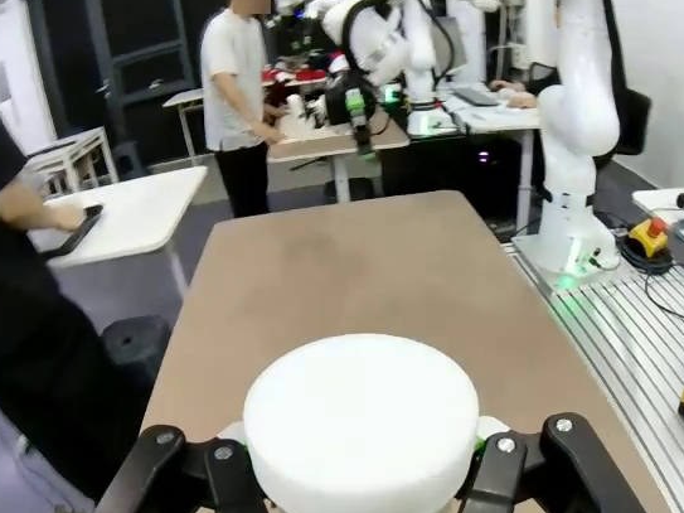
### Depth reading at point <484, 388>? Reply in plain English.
Looks like 53.2 centimetres.

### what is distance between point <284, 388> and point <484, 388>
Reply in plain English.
My estimate is 48.3 centimetres.

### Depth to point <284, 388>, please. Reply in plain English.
Depth: 10.8 centimetres.

